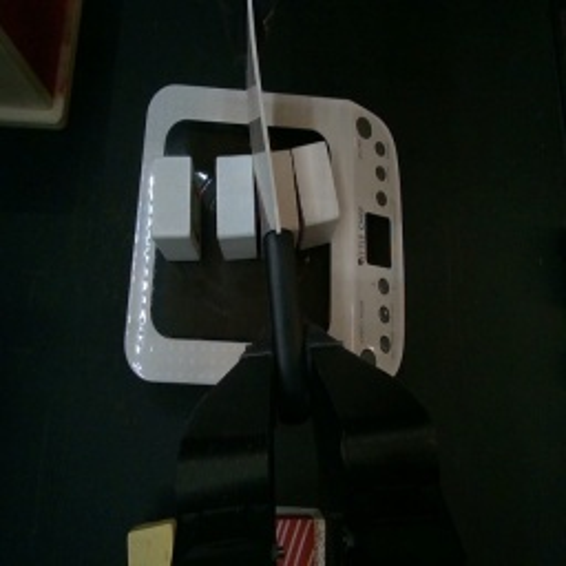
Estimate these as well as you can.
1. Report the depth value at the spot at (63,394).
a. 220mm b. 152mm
a. 220mm
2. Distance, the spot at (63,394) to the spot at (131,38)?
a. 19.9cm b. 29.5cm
a. 19.9cm
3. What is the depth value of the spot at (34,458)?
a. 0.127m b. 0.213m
b. 0.213m
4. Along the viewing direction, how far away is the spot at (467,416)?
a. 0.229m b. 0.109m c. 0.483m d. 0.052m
a. 0.229m
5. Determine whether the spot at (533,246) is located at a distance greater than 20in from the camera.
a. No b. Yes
a. No
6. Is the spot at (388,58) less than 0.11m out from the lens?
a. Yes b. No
b. No
